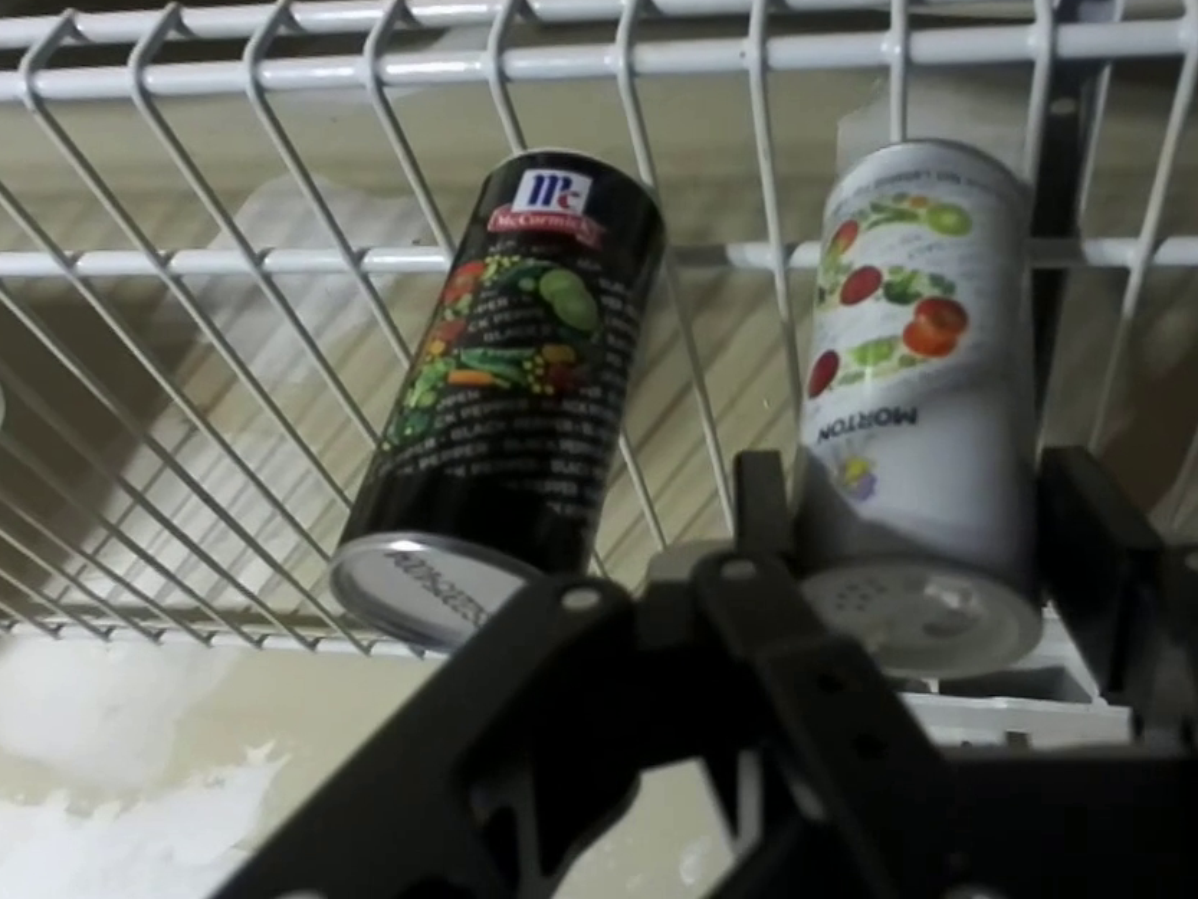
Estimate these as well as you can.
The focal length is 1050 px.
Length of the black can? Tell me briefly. 3.8 in end to end.
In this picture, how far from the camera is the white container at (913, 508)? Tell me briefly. 6.0 in, roughly.
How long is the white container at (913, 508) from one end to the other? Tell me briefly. Looks like 3.7 in.
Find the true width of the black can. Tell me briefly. 1.5 in
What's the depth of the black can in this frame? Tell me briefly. I'd say 6.5 in.
